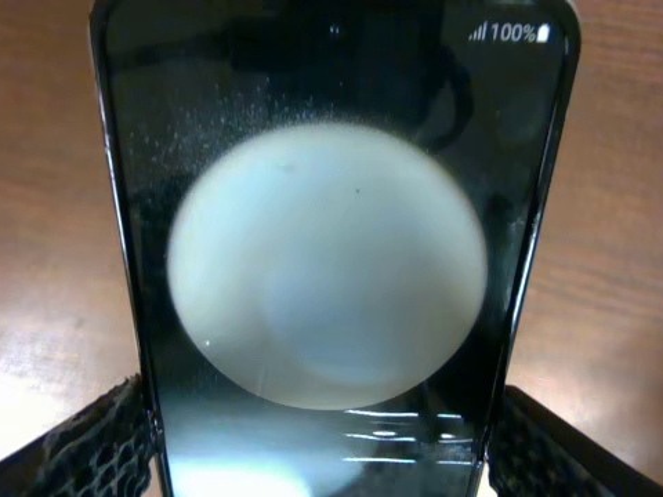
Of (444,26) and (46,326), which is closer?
(444,26)

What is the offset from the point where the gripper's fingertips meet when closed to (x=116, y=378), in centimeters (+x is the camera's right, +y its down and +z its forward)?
(-16.7, 6.9, 25.5)

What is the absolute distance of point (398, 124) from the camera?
0.230ft

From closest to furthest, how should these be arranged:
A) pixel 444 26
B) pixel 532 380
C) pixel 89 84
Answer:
pixel 444 26, pixel 89 84, pixel 532 380

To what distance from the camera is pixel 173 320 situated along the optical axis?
0.081m

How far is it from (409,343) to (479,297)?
15 mm

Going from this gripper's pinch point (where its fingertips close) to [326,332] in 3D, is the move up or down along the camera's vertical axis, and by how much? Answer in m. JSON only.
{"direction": "up", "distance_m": 0.019}

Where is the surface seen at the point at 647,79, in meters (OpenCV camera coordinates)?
(0.218, -0.117, 0.307)

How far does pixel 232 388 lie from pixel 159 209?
0.037 metres

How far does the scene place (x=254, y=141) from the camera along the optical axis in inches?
2.78

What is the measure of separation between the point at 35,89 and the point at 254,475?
0.339 m

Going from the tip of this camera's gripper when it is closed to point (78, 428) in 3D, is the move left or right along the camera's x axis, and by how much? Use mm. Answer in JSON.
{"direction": "left", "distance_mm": 39}

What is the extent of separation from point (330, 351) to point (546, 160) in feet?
0.162

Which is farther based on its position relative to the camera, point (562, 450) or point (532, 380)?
point (532, 380)

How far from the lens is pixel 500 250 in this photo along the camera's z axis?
78 mm

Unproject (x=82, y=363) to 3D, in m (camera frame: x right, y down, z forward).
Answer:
(-0.196, 0.090, 0.349)

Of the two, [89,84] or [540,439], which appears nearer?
[540,439]

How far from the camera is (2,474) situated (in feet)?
0.192

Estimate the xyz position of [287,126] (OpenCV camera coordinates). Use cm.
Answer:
(-0.7, -1.9, 7.0)

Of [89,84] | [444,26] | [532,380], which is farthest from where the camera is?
[532,380]

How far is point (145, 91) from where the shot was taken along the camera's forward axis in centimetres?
7.0

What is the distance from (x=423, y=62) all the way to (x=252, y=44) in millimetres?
26

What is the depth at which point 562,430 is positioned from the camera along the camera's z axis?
7.3 cm

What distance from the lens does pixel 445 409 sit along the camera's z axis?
0.089 m

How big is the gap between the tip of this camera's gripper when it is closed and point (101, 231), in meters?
0.296

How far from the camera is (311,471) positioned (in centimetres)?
9.4
